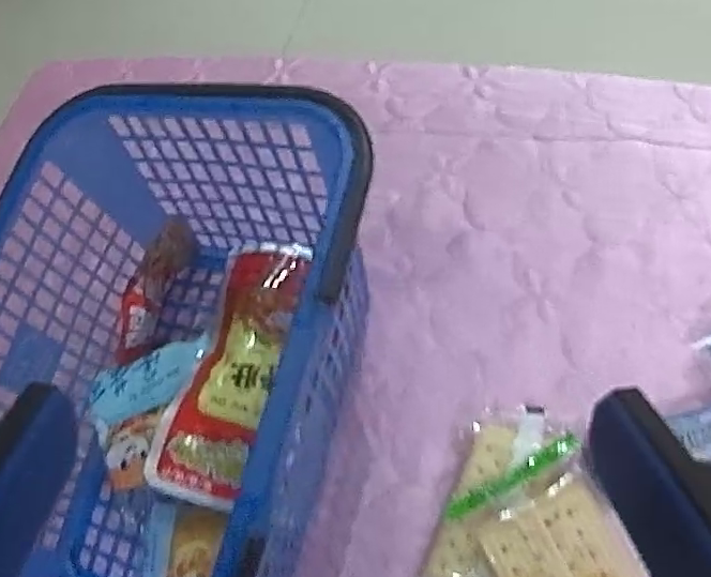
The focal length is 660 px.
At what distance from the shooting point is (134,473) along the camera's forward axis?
11.72 inches

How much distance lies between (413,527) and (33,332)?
209 mm

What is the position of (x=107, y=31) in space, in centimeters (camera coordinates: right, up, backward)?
(-50.9, 51.7, -119.8)

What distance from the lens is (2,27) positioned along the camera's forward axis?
4.330ft

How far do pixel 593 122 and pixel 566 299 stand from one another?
4.59 inches

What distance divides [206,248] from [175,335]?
0.055m

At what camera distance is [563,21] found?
95.2 centimetres

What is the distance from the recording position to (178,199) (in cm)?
34.4

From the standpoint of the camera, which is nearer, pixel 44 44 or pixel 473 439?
pixel 473 439

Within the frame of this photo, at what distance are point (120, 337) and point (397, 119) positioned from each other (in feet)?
0.696

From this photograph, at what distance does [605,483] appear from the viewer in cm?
10.4

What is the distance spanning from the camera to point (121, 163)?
321 mm

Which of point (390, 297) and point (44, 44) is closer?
point (390, 297)

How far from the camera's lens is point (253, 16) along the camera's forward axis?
43.89 inches

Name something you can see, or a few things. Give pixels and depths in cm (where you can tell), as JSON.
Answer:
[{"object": "blue mesh basket", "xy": [223, 102]}, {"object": "red snack pack", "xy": [233, 391], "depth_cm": 29.7}]

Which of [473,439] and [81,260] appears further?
[81,260]

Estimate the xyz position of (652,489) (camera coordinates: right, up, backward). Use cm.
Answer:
(4.4, -3.1, -8.9)

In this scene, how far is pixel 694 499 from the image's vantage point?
79mm
